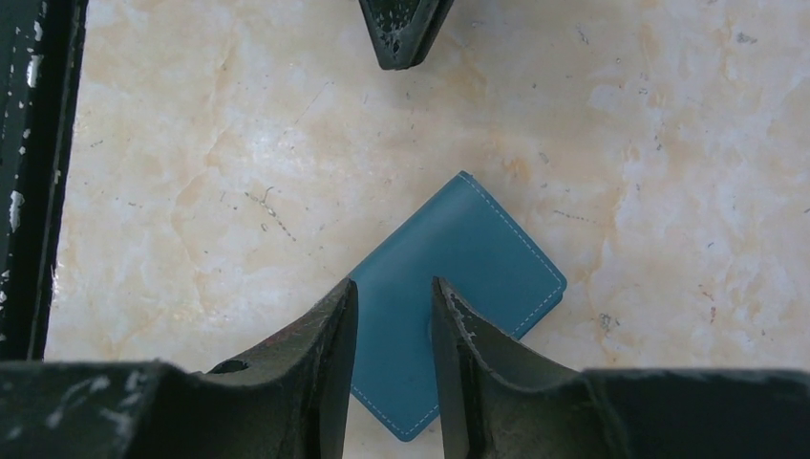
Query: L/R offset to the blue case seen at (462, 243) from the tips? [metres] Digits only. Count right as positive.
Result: 0.029
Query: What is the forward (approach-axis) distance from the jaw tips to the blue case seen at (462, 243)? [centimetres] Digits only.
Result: 3.2
